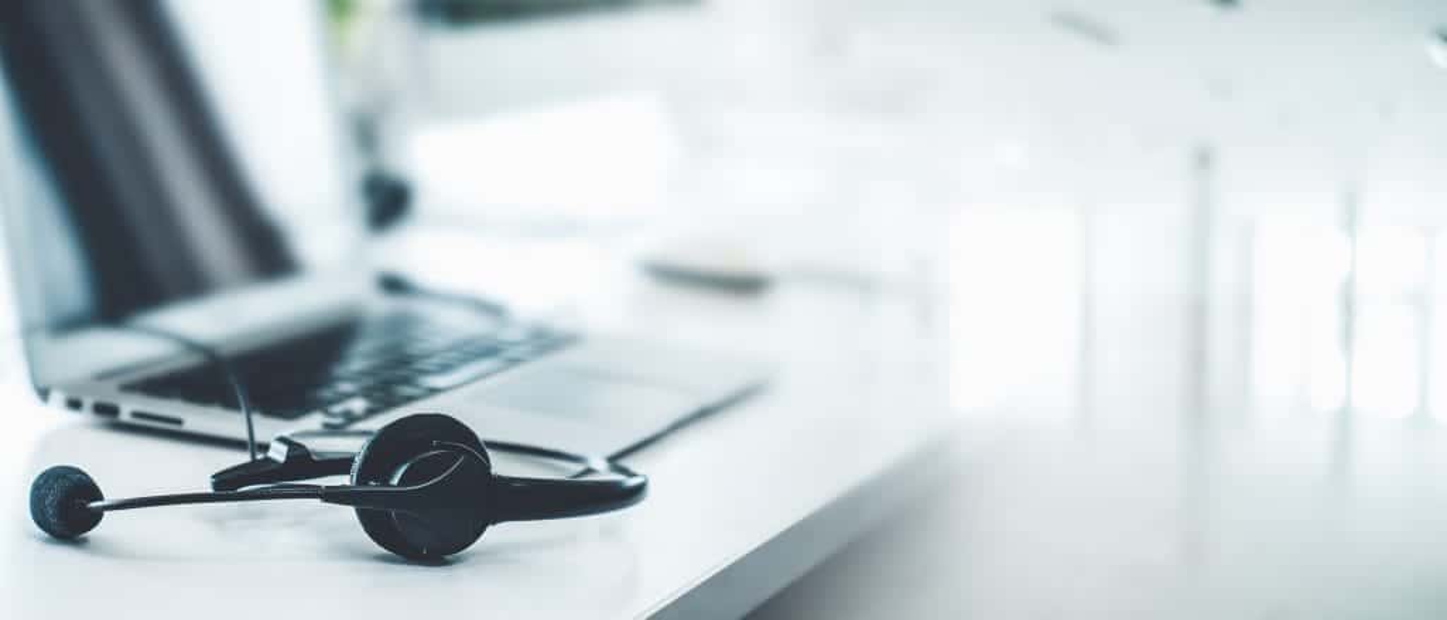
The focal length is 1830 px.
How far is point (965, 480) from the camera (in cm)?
93.2
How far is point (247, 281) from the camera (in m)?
1.089
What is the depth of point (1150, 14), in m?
0.897
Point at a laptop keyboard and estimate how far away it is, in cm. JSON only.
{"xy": [356, 367], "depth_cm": 94.0}
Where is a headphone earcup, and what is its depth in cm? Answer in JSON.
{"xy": [397, 462], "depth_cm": 73.9}
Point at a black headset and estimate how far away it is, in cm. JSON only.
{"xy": [386, 487], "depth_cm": 71.6}
